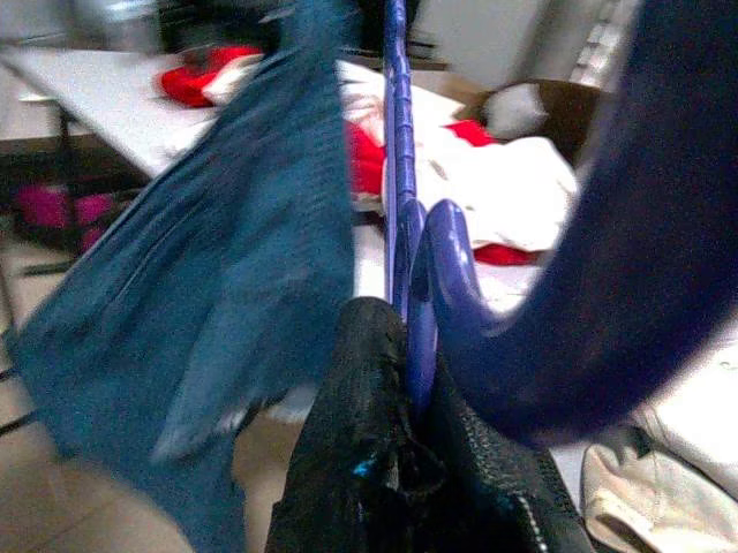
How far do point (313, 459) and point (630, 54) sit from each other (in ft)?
0.195

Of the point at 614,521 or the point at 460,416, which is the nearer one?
the point at 460,416

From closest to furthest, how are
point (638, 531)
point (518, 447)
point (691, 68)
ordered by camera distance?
point (691, 68) < point (518, 447) < point (638, 531)

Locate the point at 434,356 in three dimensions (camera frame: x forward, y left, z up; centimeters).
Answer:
(7.2, -1.1, -1.3)

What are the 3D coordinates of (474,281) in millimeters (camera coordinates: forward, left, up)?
(68, -16, -1)

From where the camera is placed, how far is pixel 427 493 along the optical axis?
0.200 feet

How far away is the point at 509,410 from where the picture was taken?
0.203 feet

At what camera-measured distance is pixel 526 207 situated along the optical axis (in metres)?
0.476

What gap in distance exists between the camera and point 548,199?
483 millimetres

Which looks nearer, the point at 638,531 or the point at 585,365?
the point at 585,365

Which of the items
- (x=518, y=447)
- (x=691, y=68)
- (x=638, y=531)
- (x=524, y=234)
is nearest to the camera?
(x=691, y=68)

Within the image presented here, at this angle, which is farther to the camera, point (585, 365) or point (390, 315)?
point (390, 315)

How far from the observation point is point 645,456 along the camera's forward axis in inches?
10.81

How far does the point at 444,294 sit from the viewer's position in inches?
2.67

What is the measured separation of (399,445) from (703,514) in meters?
0.288

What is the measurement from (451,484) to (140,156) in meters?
0.464

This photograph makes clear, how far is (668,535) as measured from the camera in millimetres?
246

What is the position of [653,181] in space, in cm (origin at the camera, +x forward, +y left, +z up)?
(4.9, -3.1, 1.0)

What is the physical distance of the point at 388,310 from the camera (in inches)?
3.14

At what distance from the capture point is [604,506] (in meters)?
0.251

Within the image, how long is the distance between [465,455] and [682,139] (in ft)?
0.150

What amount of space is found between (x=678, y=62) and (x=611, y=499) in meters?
0.275

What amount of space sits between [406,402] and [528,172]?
47.0 cm
